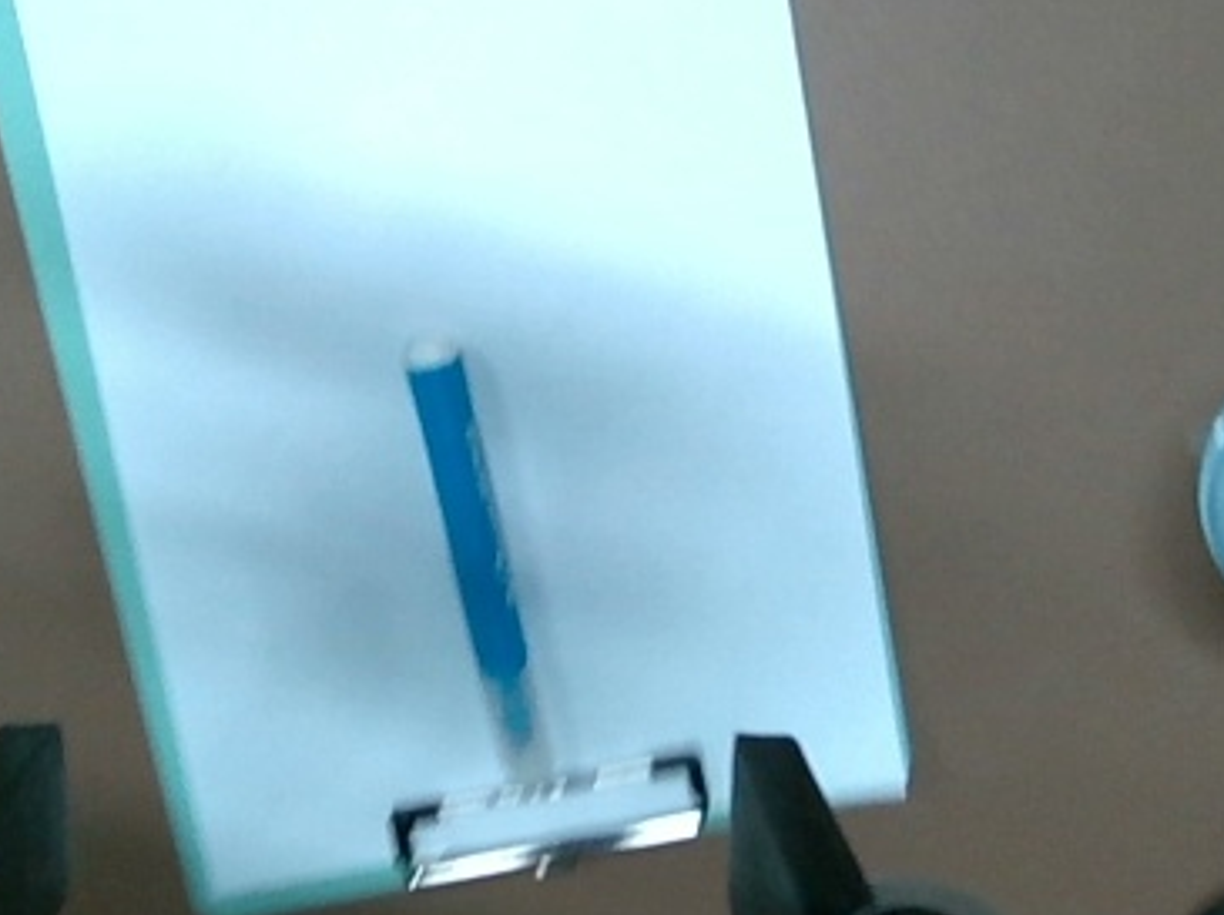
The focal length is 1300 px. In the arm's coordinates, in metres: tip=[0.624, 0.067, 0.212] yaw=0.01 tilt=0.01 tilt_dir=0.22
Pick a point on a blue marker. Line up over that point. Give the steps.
Blue marker: at (437, 377)
Going straight down, the gripper lands at: (440, 437)
Error right in the image: about -0.001 m
Error up in the image: about 0.018 m
Image right, in the arm's axes = (cos(yaw), sin(yaw)) = (cos(0.01), sin(0.01)) = (1.000, 0.010)
Image up, in the arm's axes = (-sin(yaw), cos(yaw)) = (-0.010, 1.000)
Move = error right * image right + error up * image up = -0.001 * (1.000, 0.010) + 0.018 * (-0.010, 1.000) = (-0.001, 0.018) m
Goal = tip + move = (0.624, 0.067) + (-0.001, 0.018) = (0.623, 0.085) m
Distance to move = sqrt((-0.001)^2 + 0.018^2) = 0.018 m
Lined up before moving (within 0.02 m)? 0.018 < 0.02, so yes
